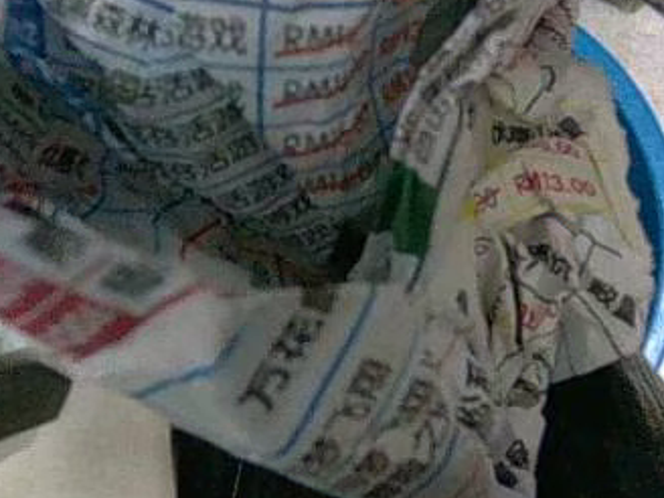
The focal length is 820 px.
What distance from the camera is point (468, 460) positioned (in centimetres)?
6.0

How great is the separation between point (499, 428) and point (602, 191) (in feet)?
0.07

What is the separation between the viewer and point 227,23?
0.06m

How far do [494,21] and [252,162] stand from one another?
22 mm

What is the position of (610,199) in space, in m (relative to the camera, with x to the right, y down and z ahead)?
(0.024, -0.004, 0.069)

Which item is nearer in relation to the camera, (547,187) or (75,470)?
(547,187)

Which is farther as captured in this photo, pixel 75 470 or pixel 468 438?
pixel 75 470

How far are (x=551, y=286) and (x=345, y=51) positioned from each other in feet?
0.08

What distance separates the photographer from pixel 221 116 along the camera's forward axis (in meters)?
0.07

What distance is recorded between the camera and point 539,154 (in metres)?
0.07

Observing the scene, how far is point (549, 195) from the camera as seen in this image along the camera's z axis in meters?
0.07

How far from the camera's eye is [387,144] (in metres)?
0.07

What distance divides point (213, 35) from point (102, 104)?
0.037 feet

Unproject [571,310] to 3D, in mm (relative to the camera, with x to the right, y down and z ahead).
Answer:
(19, 5, 66)

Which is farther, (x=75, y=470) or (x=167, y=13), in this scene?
(x=75, y=470)

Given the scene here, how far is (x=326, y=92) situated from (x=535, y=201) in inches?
0.77

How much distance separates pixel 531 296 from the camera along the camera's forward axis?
66 millimetres

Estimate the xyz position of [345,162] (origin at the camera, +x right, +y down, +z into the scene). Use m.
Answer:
(0.001, -0.007, 0.065)

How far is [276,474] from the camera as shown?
63 millimetres

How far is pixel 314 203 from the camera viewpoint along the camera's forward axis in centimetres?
6.7
